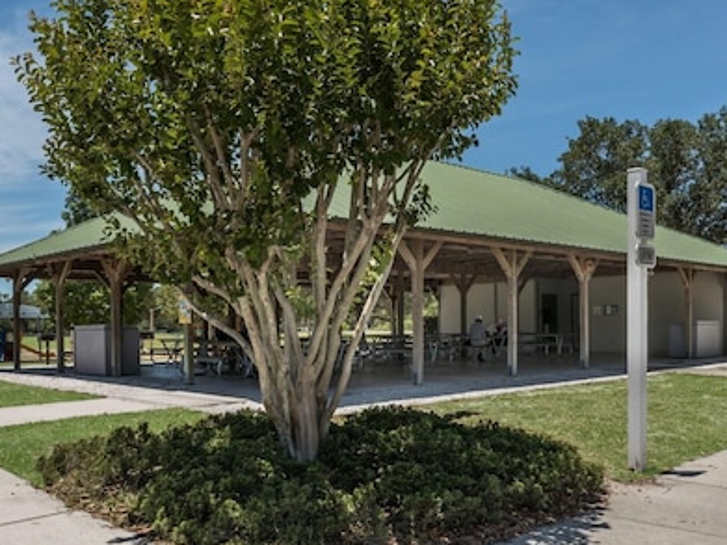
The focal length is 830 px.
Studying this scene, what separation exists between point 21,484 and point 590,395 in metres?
9.58

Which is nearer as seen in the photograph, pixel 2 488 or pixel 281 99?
pixel 281 99

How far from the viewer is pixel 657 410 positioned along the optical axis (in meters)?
12.0

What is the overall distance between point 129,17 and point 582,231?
52.3ft

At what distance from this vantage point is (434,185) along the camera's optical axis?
60.9 ft

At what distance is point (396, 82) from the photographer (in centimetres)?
599

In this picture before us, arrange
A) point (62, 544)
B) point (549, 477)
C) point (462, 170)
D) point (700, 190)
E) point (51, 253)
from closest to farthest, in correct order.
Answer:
point (62, 544), point (549, 477), point (51, 253), point (462, 170), point (700, 190)

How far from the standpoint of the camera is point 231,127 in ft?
19.2

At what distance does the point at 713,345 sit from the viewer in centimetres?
2530

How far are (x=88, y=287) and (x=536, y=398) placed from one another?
22.9 m

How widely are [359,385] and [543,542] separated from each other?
10.1 metres

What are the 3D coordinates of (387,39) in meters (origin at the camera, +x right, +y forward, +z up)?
(0.17, 5.77, 1.64)

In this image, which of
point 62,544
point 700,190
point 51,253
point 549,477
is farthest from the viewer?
point 700,190

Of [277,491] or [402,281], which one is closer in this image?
[277,491]

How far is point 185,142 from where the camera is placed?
6373mm

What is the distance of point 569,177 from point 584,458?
45.9 m

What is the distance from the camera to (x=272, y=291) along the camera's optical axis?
270 inches

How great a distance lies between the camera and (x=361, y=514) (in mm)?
5319

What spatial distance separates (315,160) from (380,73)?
0.80 meters

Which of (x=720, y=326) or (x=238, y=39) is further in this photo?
(x=720, y=326)

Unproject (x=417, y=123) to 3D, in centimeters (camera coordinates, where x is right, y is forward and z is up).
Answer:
(40, 609, 110)

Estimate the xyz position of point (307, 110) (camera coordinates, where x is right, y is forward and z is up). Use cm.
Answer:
(-39, 574, 113)

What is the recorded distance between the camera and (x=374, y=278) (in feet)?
24.3
